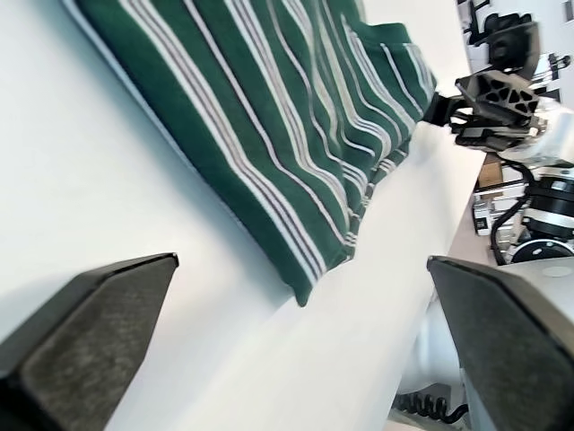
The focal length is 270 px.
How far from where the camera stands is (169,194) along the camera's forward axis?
103mm

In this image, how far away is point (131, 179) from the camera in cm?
9.4

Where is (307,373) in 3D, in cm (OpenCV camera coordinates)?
(0.8, 7.4, 14.4)

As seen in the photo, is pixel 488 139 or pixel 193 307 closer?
pixel 193 307

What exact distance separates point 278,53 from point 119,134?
87mm

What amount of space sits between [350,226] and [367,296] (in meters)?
0.057

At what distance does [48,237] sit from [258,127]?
0.086 metres

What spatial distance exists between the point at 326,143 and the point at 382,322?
0.142 metres

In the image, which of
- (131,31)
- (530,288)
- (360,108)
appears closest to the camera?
(530,288)

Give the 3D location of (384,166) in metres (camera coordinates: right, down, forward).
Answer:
(0.077, -0.056, 0.227)

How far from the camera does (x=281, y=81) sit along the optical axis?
0.135m

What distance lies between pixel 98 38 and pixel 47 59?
0.057 feet

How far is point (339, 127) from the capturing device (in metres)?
0.185

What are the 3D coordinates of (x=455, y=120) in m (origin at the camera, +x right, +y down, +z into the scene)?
(0.170, -0.118, 0.285)

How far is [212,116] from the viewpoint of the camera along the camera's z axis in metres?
0.107

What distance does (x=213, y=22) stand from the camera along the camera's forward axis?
107mm

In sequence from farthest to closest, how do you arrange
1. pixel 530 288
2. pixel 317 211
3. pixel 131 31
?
1. pixel 317 211
2. pixel 131 31
3. pixel 530 288

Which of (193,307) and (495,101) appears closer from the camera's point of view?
(193,307)

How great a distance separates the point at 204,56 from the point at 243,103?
22mm

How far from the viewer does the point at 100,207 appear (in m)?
0.087

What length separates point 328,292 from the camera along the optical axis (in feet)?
0.546

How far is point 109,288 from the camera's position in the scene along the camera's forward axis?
0.060 m

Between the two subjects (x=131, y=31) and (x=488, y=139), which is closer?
(x=131, y=31)
